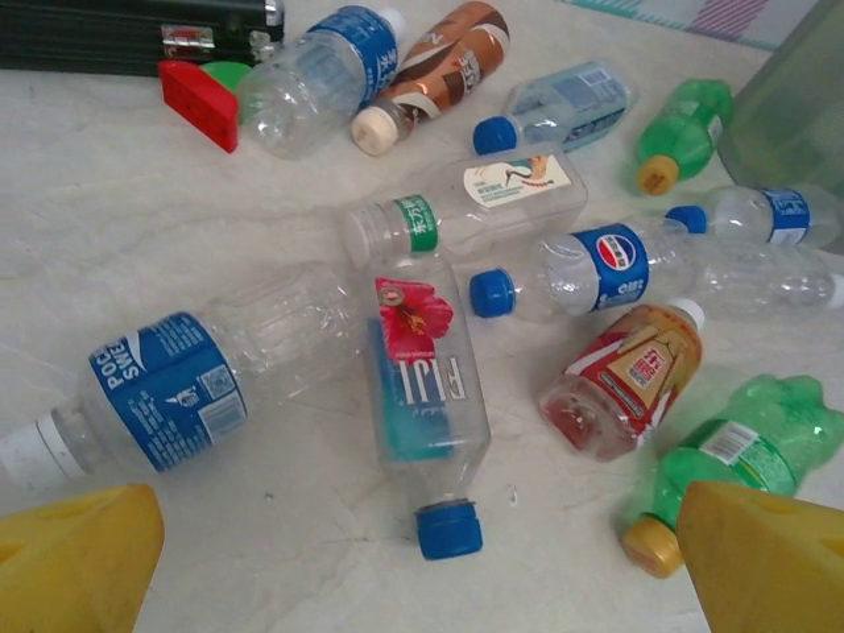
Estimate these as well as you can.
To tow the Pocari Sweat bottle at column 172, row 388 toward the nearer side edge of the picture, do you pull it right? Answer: no
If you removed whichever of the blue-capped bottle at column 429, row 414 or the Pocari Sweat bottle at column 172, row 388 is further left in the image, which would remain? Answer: the blue-capped bottle
